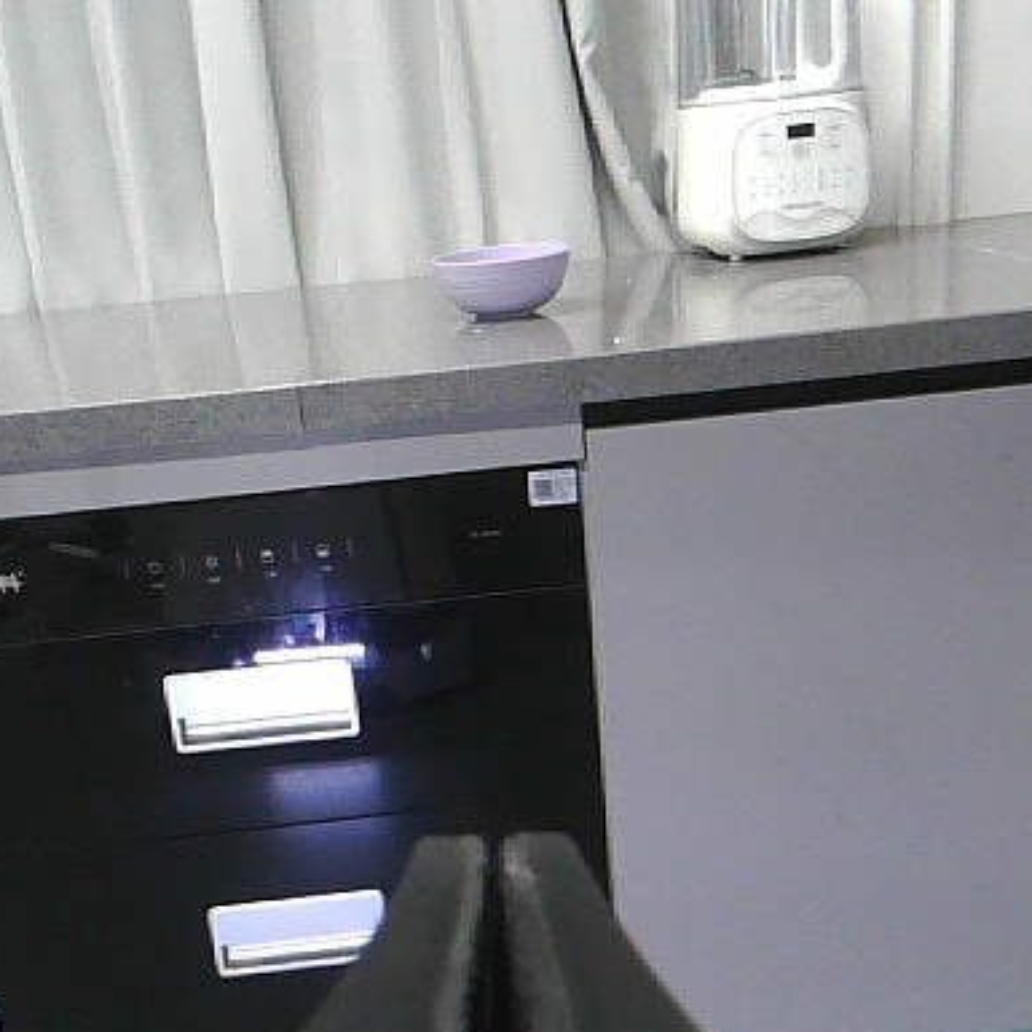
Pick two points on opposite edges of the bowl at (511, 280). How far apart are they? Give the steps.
Physical size ≈ 11.3 cm
Endpoints: (443, 289), (563, 274)
Apparent size = √((563 - 443)² + (289 - 274)²) = 121 px
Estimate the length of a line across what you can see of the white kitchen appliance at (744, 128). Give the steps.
Physical size ≈ 21.2 cm
Endpoints: (676, 128), (867, 128)
Apparent size = 867 - 676 = 191 px
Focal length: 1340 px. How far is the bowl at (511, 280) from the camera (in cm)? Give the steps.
Depth = focal length × physical size / apparent size = 1340 × 11.3 / 121 = 125.1 cm
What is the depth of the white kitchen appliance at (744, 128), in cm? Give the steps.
Depth = focal length × physical size / apparent size = 1340 × 21.2 / 191 = 148.7 cm
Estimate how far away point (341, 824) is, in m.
1.241
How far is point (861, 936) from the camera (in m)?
1.308
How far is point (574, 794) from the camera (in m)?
1.239
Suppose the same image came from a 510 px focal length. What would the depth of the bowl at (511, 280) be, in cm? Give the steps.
Depth = focal length × physical size / apparent size = 510 × 11.3 / 121 = 47.6 cm
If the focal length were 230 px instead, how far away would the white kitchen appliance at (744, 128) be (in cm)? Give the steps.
Depth = focal length × physical size / apparent size = 230 × 21.2 / 191 = 25.5 cm
